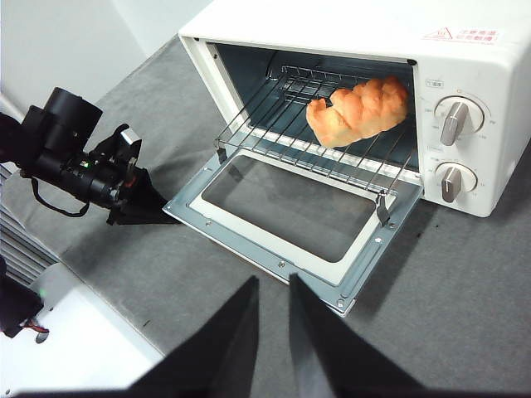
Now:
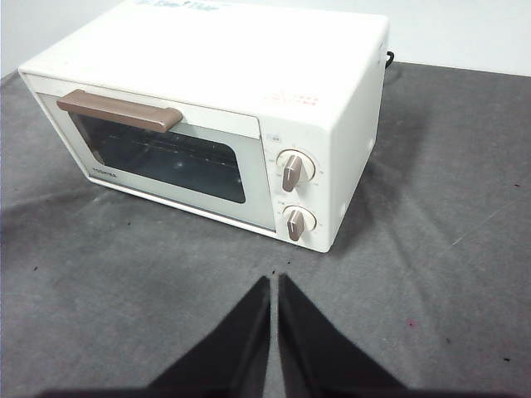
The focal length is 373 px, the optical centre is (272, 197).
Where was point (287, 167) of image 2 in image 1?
[450, 117]
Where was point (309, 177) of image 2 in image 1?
[476, 129]
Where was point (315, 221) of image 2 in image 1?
[476, 181]
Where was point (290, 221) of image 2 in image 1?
[445, 180]
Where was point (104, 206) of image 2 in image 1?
[248, 161]
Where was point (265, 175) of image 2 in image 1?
[417, 127]
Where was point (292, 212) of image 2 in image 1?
[448, 170]
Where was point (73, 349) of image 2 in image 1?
[226, 287]
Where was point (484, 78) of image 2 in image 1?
out of view
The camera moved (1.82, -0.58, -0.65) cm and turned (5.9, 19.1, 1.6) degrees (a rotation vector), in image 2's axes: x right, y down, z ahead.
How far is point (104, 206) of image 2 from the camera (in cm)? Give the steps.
Same point in image 1: (248, 161)
Lens distortion: small
Corrected for the turn = (248, 161) rotated by (-5.9, -19.1, -1.6) degrees = (115, 201)
Disparity in x = 115 − 104 = 11 px
Pixels from centre = 115 − 272 = -157 px
Depth = (focal length × move right − pixels from centre × move ahead) ÷ disparity = (373 × 1.82 − (-157) × (-0.65)) ÷ 11 = (678.86 − 102.05) ÷ 11 = 576.81 ÷ 11 = 52.4 cm
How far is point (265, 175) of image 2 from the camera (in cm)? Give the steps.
Same point in image 1: (417, 127)
Lens distortion: small
Corrected for the turn = (417, 127) rotated by (-5.9, -19.1, -1.6) degrees = (284, 168)
Disparity in x = 284 − 265 = 19 px
Pixels from centre = 284 − 272 = 12 px
Depth = (focal length × move right − pixels from centre × move ahead) ÷ disparity = (373 × 1.82 − 12 × (-0.65)) ÷ 19 = (678.86 − (-7.8)) ÷ 19 = 686.66 ÷ 19 = 36.1 cm
